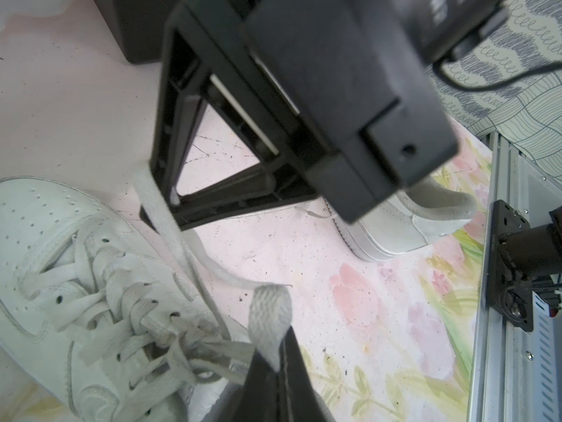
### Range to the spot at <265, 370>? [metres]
Maybe 0.071 m.

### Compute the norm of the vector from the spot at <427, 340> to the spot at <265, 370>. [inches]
Approximately 11.5 in.

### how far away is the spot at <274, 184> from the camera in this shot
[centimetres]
About 8.3 cm from the camera.

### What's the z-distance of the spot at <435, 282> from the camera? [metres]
That's 0.320 m.

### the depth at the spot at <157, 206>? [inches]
That's 3.9 in.

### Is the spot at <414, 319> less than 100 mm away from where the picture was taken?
no

